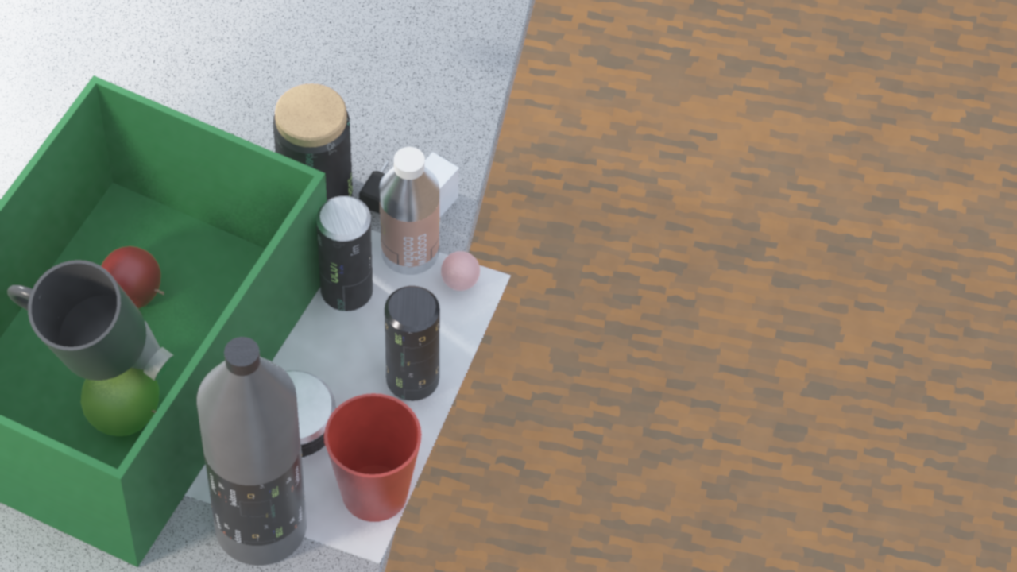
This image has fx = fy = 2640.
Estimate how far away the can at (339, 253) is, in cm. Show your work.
Actual size ≈ 5.1 cm
Endpoints: (319, 254), (371, 252)
Size in the image = sqrt((371 - 319)^2 + (254 - 252)^2) = 52 px
Depth = focal length * actual size / size in the image = 2640 * 5.1 / 52 = 258.9 cm
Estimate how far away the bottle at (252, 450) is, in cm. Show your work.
Actual size ≈ 8.6 cm
Endpoints: (204, 455), (300, 447)
Size in the image = sqrt((300 - 204)^2 + (455 - 447)^2) = 96 px
Depth = focal length * actual size / size in the image = 2640 * 8.6 / 96 = 236.5 cm
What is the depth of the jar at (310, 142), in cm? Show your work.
Actual size ≈ 7.6 cm
Endpoints: (274, 144), (350, 140)
Size in the image = sqrt((350 - 274)^2 + (144 - 140)^2) = 76 px
Depth = focal length * actual size / size in the image = 2640 * 7.6 / 76 = 264.0 cm
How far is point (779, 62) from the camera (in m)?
3.968
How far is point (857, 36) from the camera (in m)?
4.000
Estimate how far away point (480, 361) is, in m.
3.661
